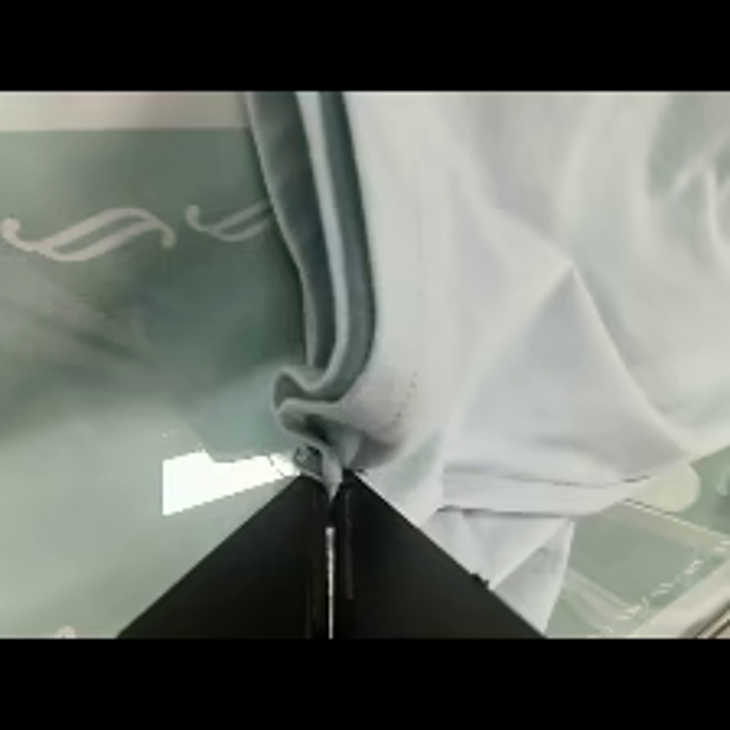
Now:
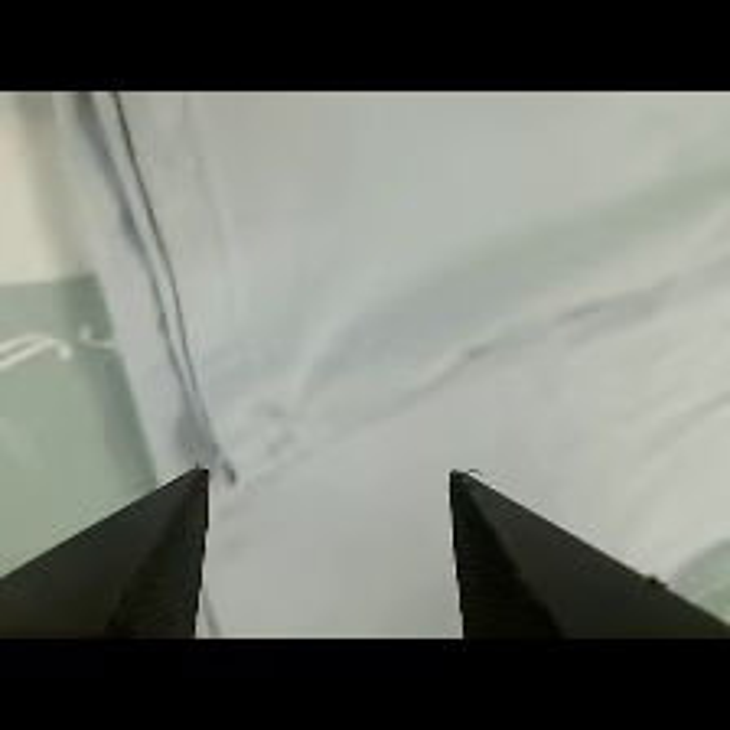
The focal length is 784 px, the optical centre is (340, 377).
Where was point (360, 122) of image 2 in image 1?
out of view
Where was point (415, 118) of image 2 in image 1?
out of view
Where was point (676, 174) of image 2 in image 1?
out of view
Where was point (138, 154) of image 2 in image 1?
out of view
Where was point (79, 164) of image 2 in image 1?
out of view
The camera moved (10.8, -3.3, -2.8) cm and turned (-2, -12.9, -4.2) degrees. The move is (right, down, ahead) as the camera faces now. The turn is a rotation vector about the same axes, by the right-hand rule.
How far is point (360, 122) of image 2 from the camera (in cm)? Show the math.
In image 1: out of view, so can't triangulate
Depth by eye ≈ 21.1 cm
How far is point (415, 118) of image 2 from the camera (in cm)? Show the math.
In image 1: out of view, so can't triangulate
Depth by eye ≈ 21.8 cm
